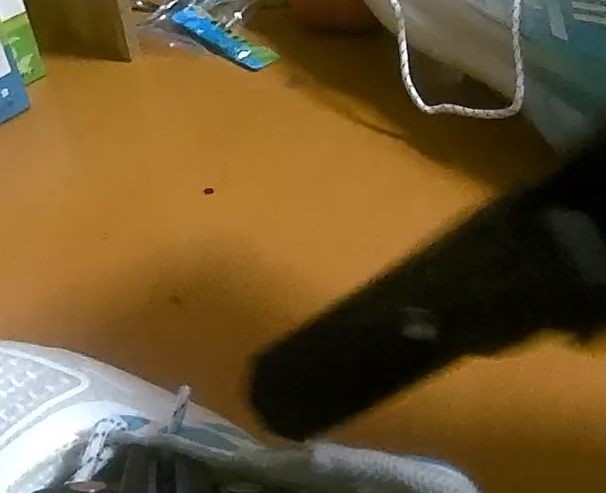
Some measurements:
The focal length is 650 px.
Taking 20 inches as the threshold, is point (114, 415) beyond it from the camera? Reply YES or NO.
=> NO.
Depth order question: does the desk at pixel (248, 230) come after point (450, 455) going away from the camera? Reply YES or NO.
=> YES.
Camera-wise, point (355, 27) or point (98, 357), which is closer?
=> Point (98, 357).
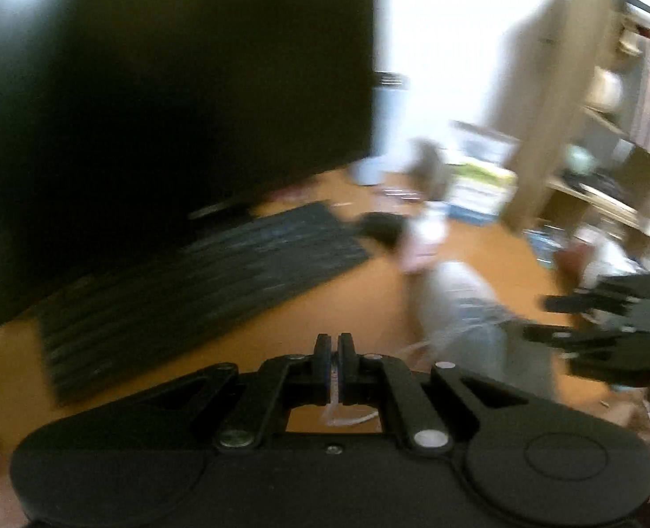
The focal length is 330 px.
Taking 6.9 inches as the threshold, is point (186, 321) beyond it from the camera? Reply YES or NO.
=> YES.
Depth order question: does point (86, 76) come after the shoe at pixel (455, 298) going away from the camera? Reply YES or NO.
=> NO.
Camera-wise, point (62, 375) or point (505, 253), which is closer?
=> Point (62, 375).
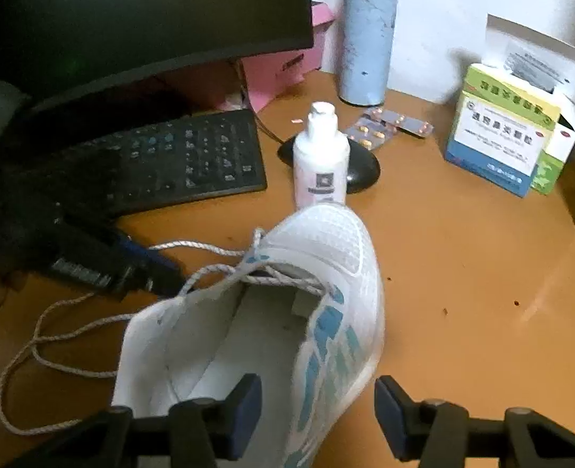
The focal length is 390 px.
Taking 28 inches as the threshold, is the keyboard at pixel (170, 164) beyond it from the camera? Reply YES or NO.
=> NO.
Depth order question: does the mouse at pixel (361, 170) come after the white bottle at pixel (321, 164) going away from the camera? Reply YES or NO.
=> YES.
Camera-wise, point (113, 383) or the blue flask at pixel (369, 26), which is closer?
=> Point (113, 383).
